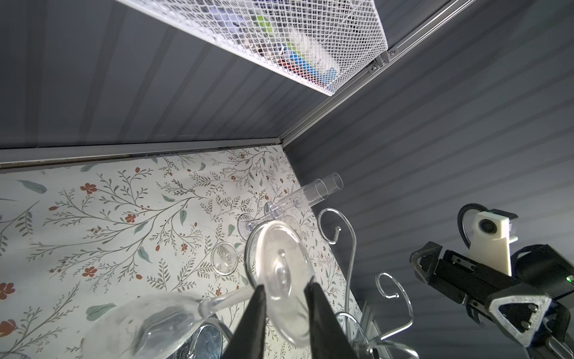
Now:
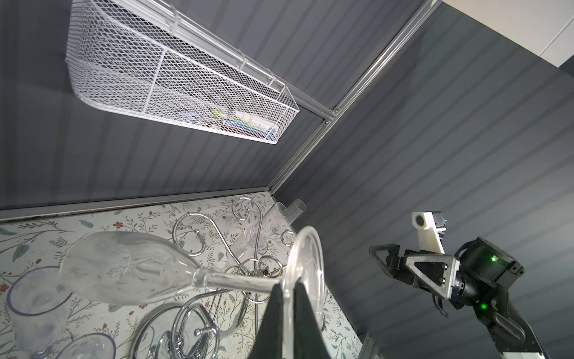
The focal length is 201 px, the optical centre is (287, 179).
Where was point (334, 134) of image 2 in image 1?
[380, 85]
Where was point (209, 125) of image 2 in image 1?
[262, 51]
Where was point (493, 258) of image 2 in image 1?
moved
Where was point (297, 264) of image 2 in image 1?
moved
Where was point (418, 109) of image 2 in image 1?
[513, 73]
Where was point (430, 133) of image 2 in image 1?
[516, 110]
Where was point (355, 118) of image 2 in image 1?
[415, 68]
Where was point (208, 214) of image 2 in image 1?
[214, 173]
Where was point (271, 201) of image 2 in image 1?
[283, 158]
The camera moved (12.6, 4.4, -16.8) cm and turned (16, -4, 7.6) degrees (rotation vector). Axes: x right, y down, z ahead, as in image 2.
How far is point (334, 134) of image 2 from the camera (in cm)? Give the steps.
In image 1: (380, 85)
Lens distortion: small, but non-square pixels can throw off triangulation
Estimated depth ≈ 88.5 cm
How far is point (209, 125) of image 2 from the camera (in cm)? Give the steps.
In image 1: (262, 51)
Lens distortion: small, but non-square pixels can throw off triangulation
Estimated depth ≈ 37.4 cm
